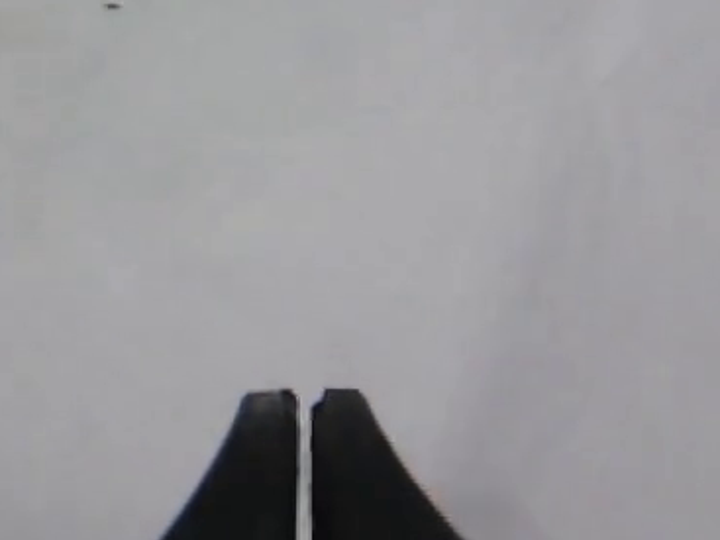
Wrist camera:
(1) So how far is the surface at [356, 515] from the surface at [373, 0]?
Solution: 26.4 cm.
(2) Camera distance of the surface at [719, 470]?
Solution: 23.8 cm.
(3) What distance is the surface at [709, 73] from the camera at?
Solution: 32.0 cm.
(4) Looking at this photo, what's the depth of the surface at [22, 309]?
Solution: 23.8 cm.
